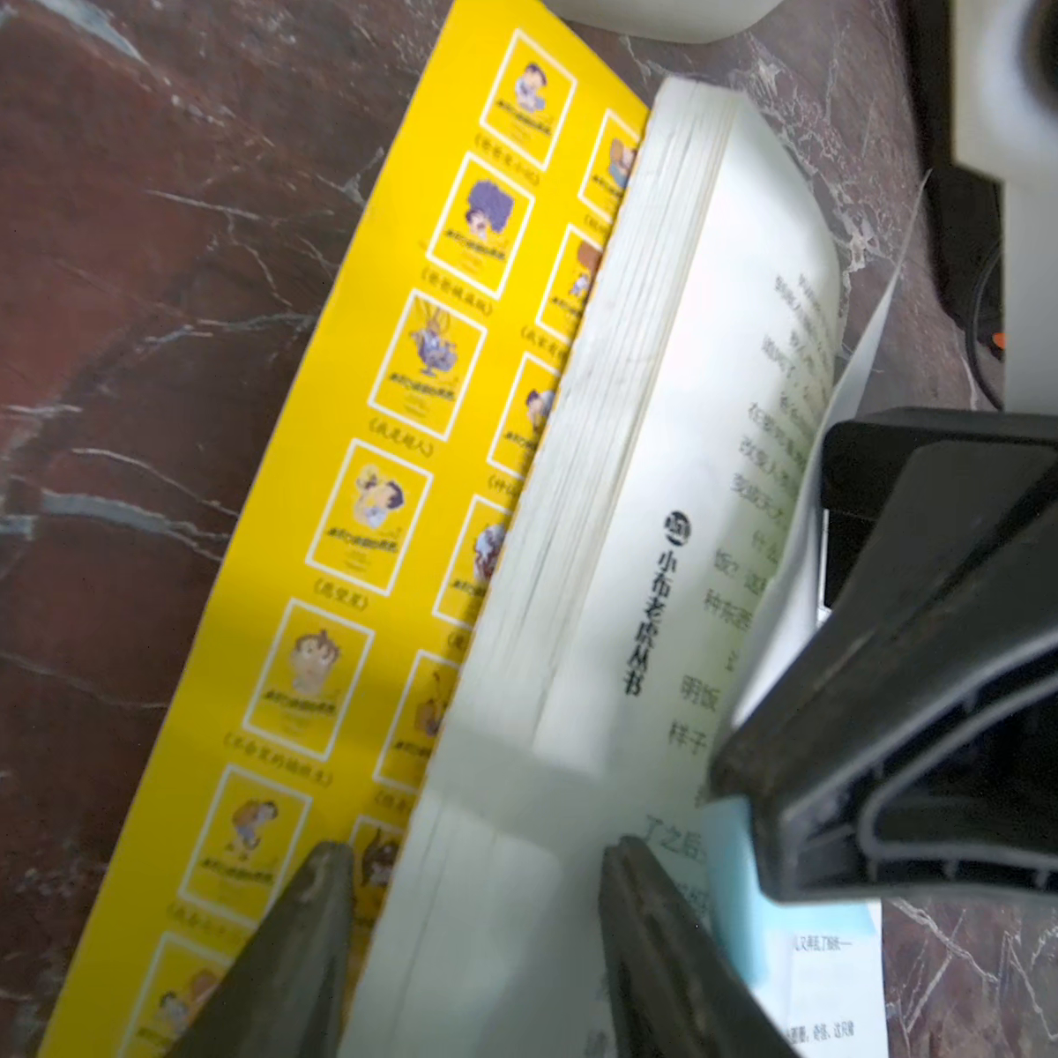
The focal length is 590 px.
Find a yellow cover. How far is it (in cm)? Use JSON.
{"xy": [296, 736], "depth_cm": 9.7}
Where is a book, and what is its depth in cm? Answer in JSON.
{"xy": [461, 685], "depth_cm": 10.0}
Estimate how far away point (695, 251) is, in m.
0.115
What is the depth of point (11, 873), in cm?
10.3
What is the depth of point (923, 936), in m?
0.263
